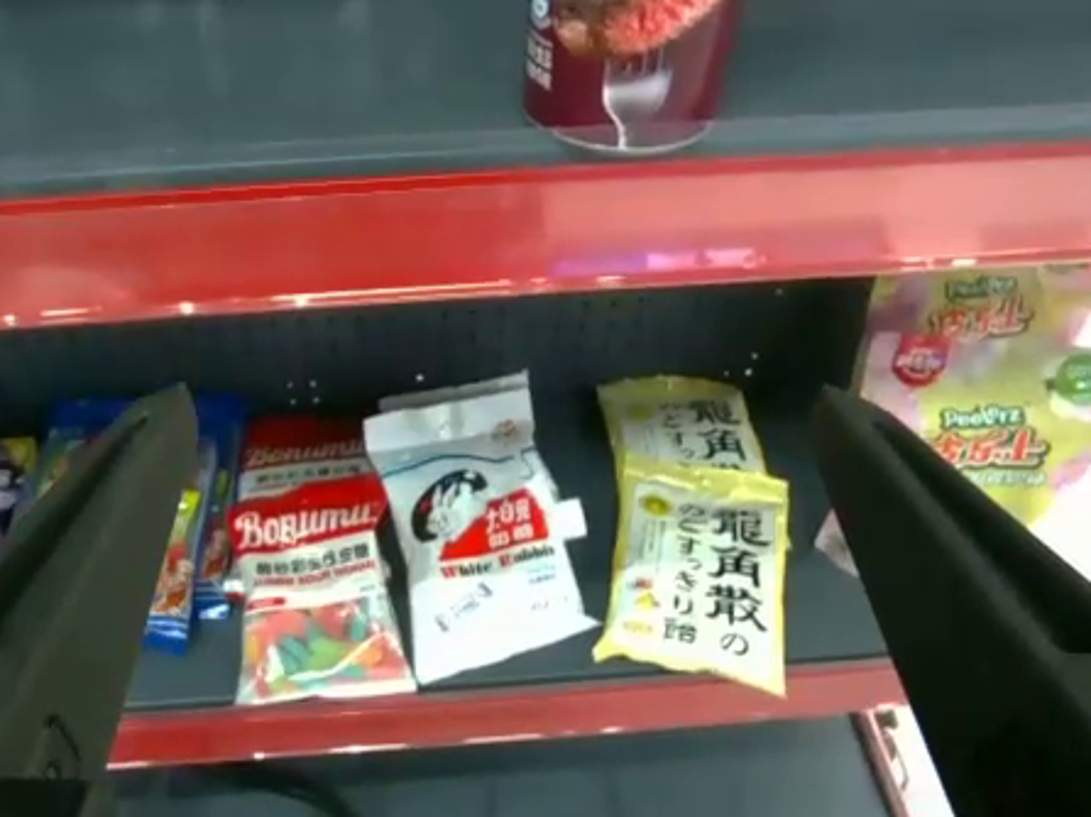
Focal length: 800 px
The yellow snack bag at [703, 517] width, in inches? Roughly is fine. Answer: 5 in.
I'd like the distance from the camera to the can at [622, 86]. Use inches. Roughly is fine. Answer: 9 in.
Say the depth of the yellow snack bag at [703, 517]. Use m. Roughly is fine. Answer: 0.64 m.
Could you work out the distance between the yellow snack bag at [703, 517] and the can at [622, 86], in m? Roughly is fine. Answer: 0.46 m.
